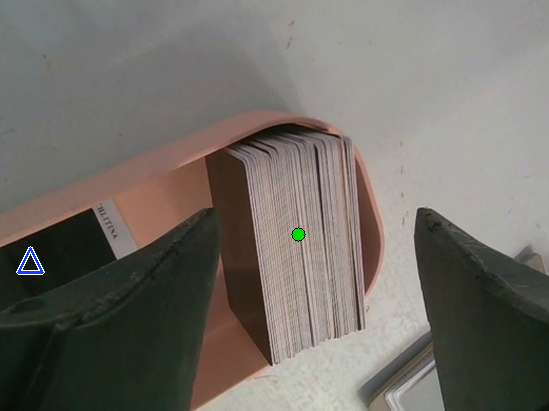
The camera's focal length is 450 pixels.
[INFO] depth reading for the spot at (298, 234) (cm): 17.1
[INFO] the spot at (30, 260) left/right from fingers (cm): left 11.6
